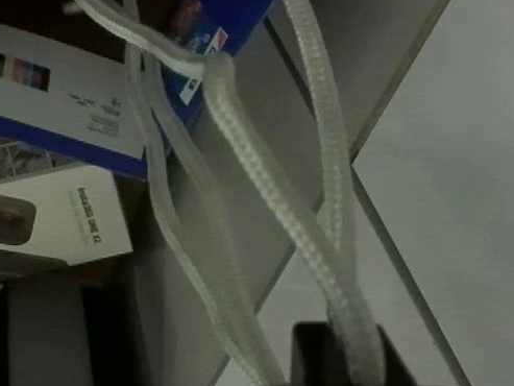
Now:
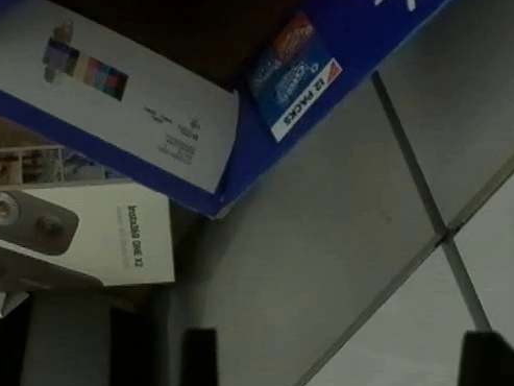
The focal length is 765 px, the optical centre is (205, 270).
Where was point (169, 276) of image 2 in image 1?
[127, 247]
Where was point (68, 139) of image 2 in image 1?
[8, 131]
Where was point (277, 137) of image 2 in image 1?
[185, 101]
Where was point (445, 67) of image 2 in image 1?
[327, 19]
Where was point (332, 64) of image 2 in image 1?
[219, 32]
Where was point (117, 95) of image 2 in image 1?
[43, 87]
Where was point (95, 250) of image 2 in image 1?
[55, 234]
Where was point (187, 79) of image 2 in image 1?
[102, 65]
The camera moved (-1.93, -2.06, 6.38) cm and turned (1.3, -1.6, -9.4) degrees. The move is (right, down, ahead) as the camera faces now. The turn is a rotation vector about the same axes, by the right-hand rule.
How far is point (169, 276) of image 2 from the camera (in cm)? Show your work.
Same point in image 1: (127, 247)
Lens distortion: small
Without the rotation = (127, 247) rotated by (-1.3, 1.6, 9.4) degrees = (152, 254)
Parallax in y = 254 − 276 = -22 px
Pixels from centre = 254 − 270 = -16 px
Depth = (focal length × move down − pixels from centre × move ahead) ÷ parallax = (765 × (-2.06) − (-16) × 6.38) ÷ (-22) = (-1575.9 − (-102.08)) ÷ (-22) = -1473.82 ÷ (-22) = 67.0 cm
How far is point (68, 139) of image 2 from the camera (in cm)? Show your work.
Same point in image 1: (8, 131)
Lens distortion: small
Without the rotation = (8, 131) rotated by (-1.3, 1.6, 9.4) degrees = (55, 121)
Parallax in y = 121 − 139 = -18 px
Pixels from centre = 121 − 270 = -149 px
Depth = (focal length × move down − pixels from centre × move ahead) ÷ parallax = (765 × (-2.06) − (-149) × 6.38) ÷ (-18) = (-1575.9 − (-950.62)) ÷ (-18) = -625.28 ÷ (-18) = 34.7 cm
